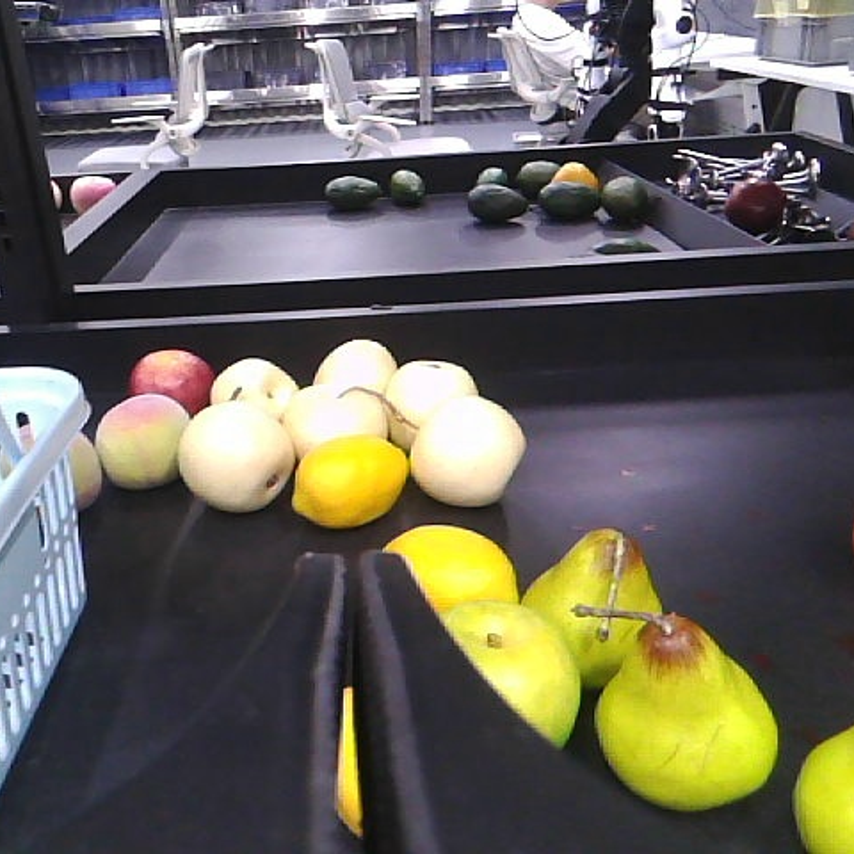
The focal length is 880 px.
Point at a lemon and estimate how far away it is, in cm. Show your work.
Location: (351, 479)
Edge pixels: (296, 481), (404, 481)
Size in the image = 404 - 296 = 108 px
Physical size ≈ 7.9 cm
Depth = focal length × physical size / size in the image = 880 × 7.9 / 108 = 64.4 cm
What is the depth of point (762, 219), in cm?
122.3
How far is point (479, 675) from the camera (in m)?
0.085
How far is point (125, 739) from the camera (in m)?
0.469
